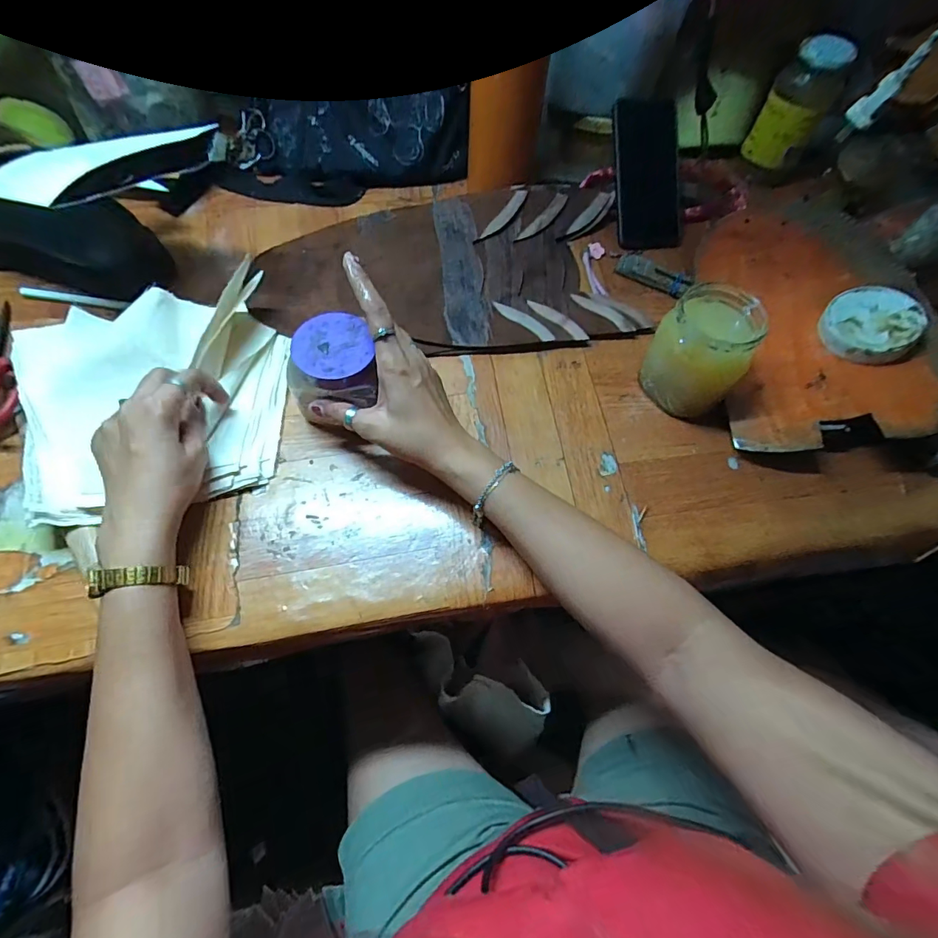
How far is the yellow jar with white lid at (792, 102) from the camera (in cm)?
55.3
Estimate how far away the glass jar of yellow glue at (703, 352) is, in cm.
42.2
